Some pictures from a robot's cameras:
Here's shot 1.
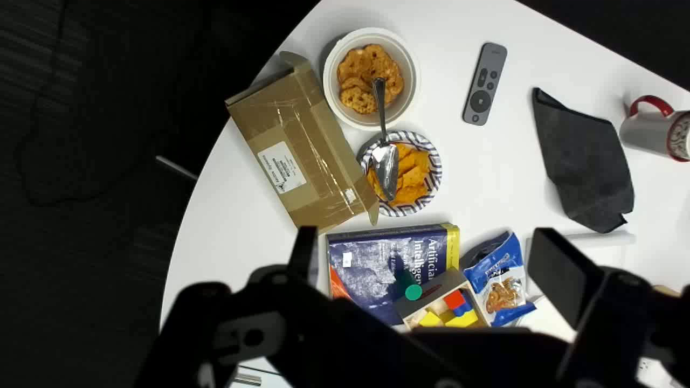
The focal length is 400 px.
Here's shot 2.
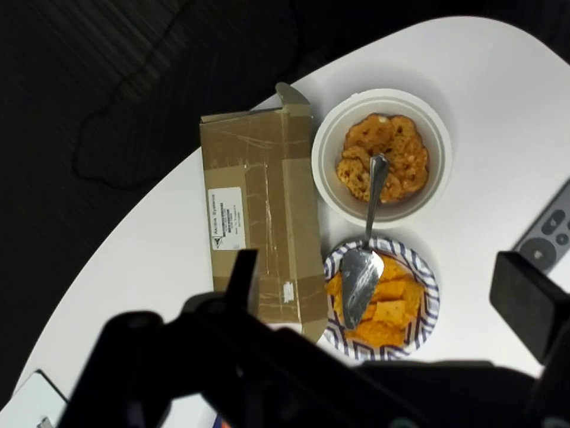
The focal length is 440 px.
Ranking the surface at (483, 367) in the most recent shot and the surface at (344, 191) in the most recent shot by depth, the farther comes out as the surface at (344, 191) in the most recent shot.
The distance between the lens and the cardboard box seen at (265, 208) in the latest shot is 51.7 cm.
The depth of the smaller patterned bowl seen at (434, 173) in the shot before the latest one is 70.3 cm.
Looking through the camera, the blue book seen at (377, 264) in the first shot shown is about 71.5 cm away.
